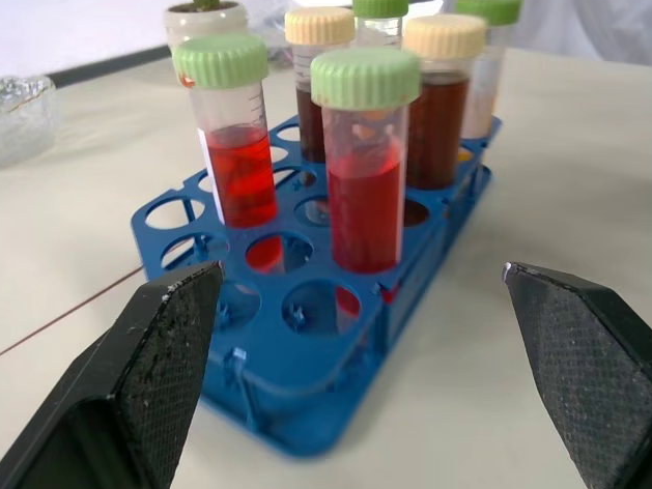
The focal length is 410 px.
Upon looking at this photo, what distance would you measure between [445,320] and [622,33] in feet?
2.715

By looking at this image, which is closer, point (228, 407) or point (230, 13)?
point (228, 407)

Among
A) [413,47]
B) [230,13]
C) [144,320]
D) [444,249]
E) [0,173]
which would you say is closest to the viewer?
[144,320]

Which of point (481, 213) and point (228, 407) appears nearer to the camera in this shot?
point (228, 407)

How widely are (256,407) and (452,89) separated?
0.155 meters

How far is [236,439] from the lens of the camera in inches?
6.05

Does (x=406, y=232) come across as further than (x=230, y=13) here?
No

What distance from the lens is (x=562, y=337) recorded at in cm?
7.6

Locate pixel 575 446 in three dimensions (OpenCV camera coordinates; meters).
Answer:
(0.045, 0.037, 0.073)

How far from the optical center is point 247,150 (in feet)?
0.562

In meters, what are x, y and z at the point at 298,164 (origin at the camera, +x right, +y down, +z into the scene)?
(-0.016, -0.046, 0.232)

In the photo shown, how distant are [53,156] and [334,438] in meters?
0.365

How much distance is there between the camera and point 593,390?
6.8 cm

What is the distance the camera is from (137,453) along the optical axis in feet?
0.197

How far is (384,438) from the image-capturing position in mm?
153

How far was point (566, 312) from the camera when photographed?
7.5 cm

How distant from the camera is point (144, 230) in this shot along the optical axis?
0.195 meters

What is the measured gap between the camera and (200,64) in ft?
0.476

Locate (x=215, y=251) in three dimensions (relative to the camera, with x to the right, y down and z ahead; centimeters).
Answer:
(-5.1, 0.3, 19.0)

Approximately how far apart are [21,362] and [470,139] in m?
0.266

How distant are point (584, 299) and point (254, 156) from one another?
0.449 ft

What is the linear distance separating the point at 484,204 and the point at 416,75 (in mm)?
168

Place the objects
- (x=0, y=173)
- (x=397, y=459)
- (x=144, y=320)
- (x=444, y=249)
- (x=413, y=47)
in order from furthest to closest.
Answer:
1. (x=0, y=173)
2. (x=444, y=249)
3. (x=413, y=47)
4. (x=397, y=459)
5. (x=144, y=320)
